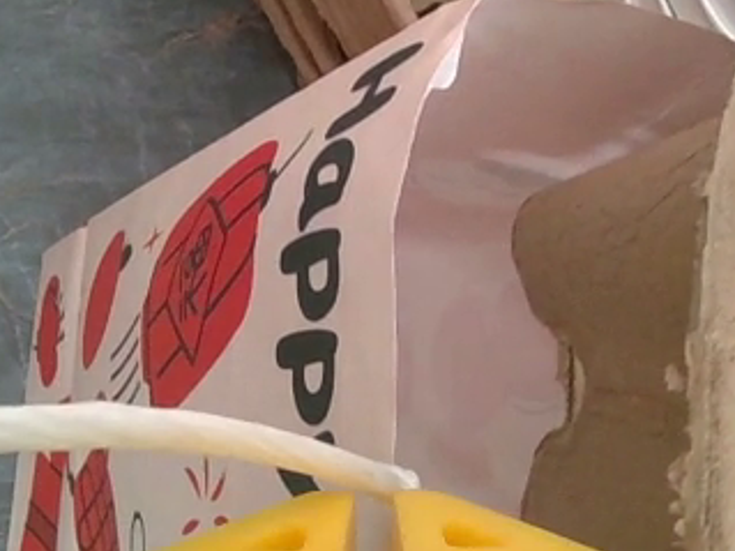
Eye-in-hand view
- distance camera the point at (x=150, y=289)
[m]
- 0.194 m.
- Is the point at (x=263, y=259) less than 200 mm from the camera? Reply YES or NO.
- YES.
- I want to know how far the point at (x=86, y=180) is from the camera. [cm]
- 34.7 cm.
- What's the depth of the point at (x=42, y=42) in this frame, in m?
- 0.342 m.
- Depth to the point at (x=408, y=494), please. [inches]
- 3.5 in.
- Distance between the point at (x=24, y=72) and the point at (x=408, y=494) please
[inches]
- 11.7 in.
